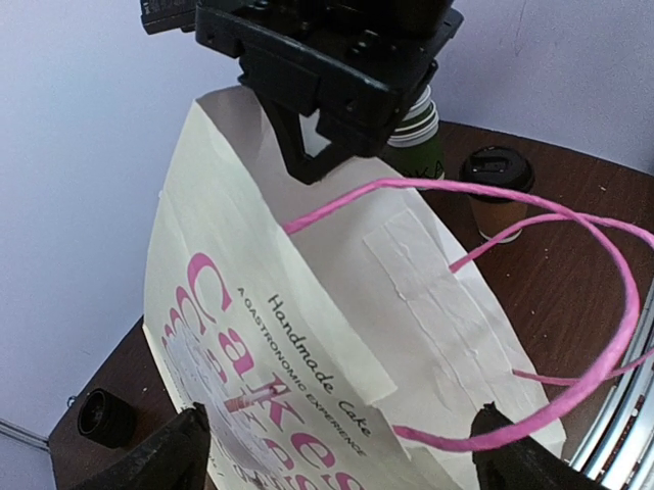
3D dist point x=126, y=241 to point x=96, y=95 (mm) = 281
Distance (point x=251, y=262, point x=115, y=245) (mm) = 605
more distant of point x=496, y=127 / point x=96, y=95 = point x=496, y=127
point x=251, y=262 distance to camera (mm) = 113
depth separation point x=598, y=316 to point x=126, y=241 (mm) = 283
sensor-to-point x=568, y=443 distance (mm) = 240
